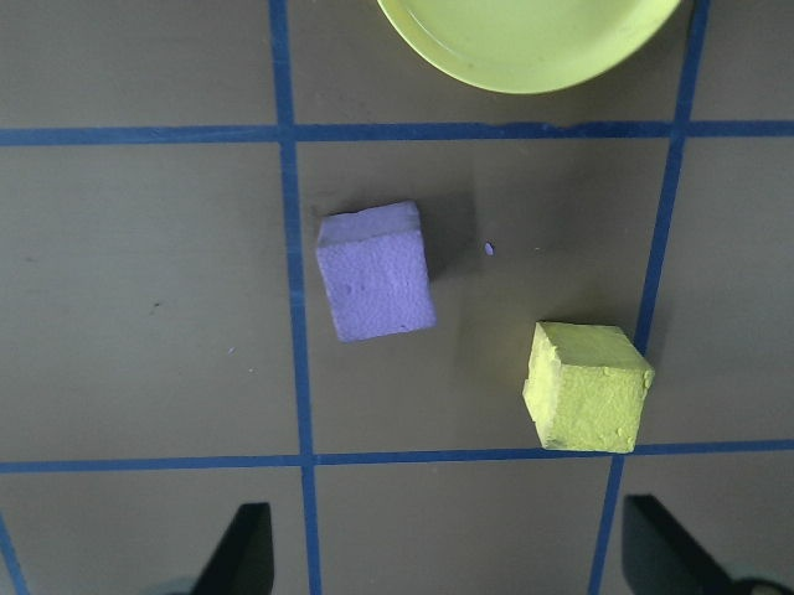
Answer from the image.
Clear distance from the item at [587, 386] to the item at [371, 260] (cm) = 7
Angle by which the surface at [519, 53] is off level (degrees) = 22
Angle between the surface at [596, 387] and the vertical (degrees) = 86
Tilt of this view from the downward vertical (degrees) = 24
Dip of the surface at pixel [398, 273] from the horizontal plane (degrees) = 7
